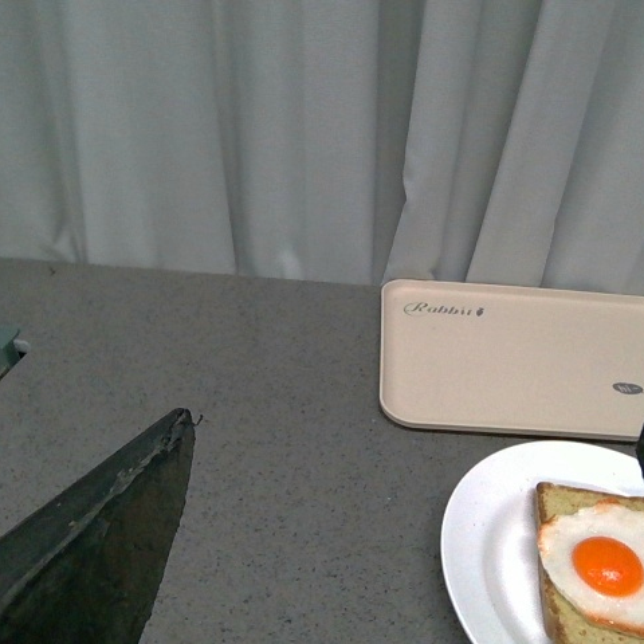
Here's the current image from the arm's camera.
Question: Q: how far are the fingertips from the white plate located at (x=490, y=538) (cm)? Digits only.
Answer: 32

